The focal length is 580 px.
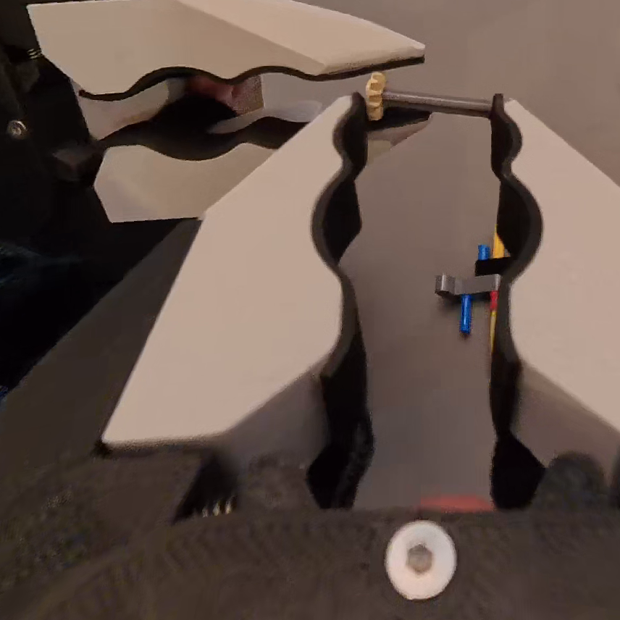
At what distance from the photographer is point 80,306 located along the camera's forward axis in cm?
42.2

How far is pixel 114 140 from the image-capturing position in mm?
171

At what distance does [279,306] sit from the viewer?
0.271 feet

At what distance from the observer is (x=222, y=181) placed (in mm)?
167

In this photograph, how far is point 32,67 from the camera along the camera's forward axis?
0.542 feet

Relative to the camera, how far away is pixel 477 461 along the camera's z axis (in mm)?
254

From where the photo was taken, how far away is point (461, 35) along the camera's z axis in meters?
0.322

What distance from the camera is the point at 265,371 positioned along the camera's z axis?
7.6 cm

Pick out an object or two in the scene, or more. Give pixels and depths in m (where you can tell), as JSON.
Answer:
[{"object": "thin dark axle", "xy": [437, 102], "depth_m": 0.138}, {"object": "tan bush", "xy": [375, 85]}]
